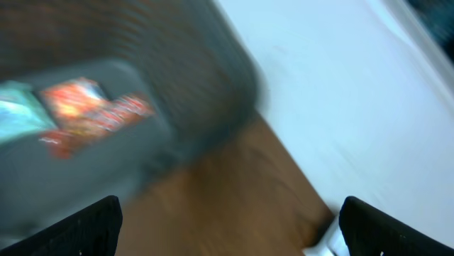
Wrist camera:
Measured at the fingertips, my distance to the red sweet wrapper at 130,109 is 0.397 meters.
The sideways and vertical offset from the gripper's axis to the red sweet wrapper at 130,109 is 0.188 meters to the left and 0.088 meters down.
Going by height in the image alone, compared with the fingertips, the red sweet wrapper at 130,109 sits higher.
